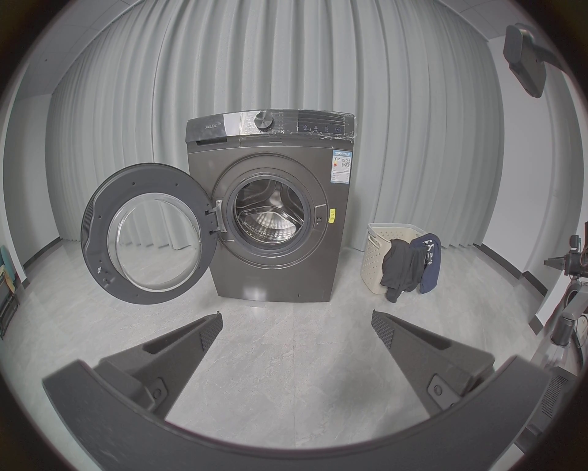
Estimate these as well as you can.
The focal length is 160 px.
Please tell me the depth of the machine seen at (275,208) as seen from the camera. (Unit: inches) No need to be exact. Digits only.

33

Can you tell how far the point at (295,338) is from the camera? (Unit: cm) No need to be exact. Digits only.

61

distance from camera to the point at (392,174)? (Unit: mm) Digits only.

1006

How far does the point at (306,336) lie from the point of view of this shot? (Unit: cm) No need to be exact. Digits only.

62

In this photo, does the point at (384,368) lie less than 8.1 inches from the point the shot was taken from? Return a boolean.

false

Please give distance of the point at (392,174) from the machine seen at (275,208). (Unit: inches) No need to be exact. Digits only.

35

